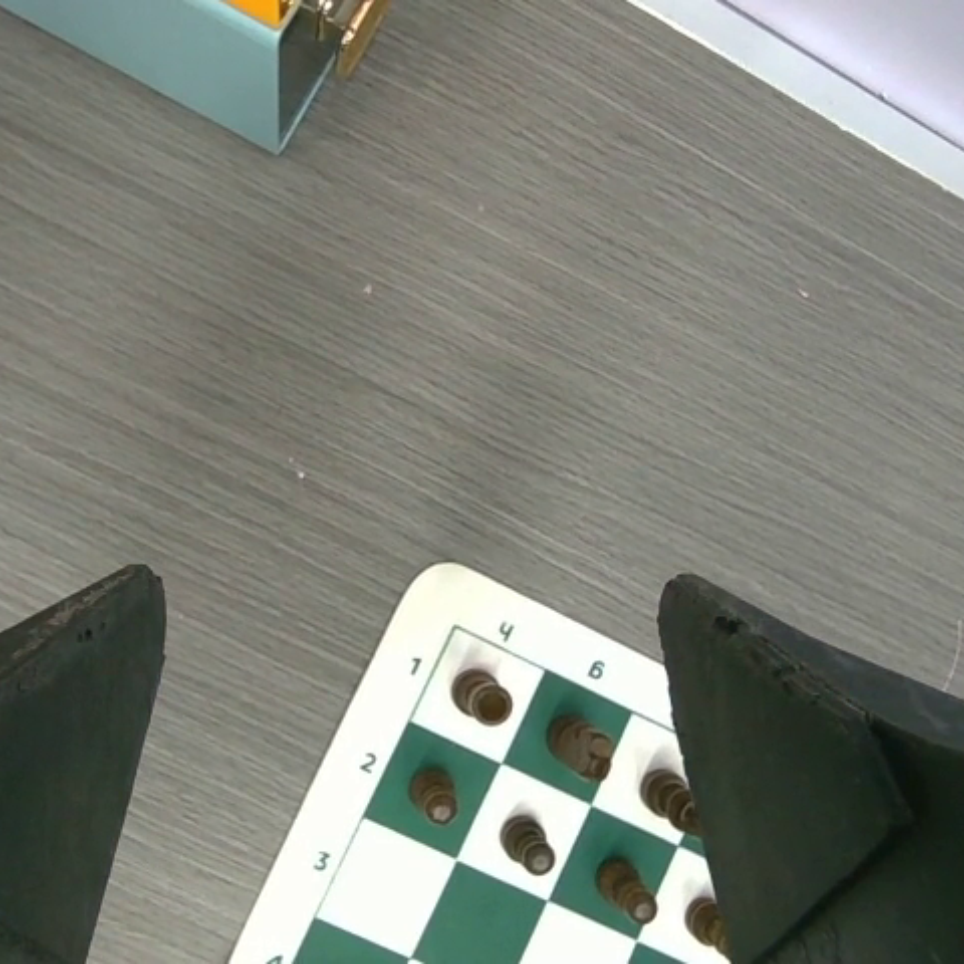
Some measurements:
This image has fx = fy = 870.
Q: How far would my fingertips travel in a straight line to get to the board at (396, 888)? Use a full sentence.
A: The board at (396, 888) sits 20 centimetres from the gripper's fingertips.
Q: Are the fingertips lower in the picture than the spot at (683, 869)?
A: No.
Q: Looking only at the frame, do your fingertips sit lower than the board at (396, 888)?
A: No.
